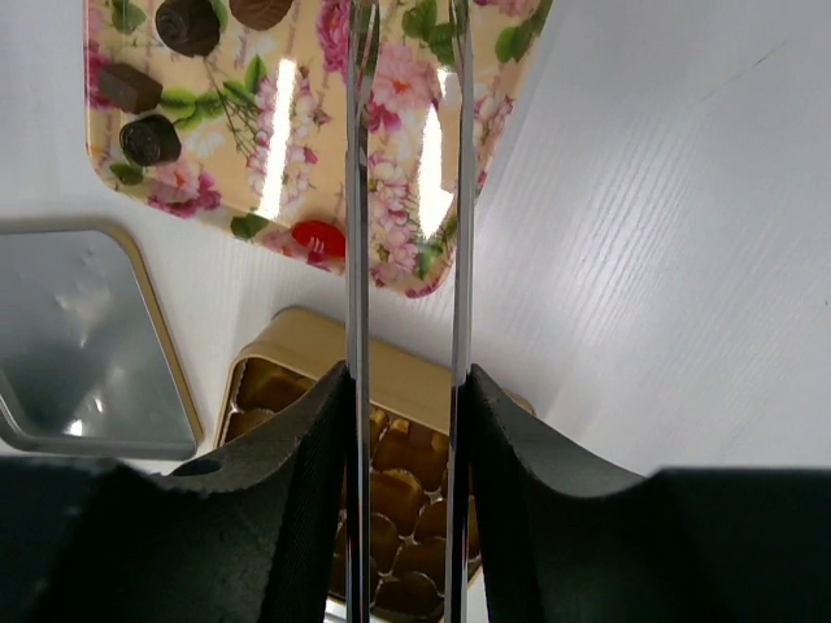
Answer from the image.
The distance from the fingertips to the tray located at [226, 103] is 0.20 meters.
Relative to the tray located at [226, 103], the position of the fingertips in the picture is lower.
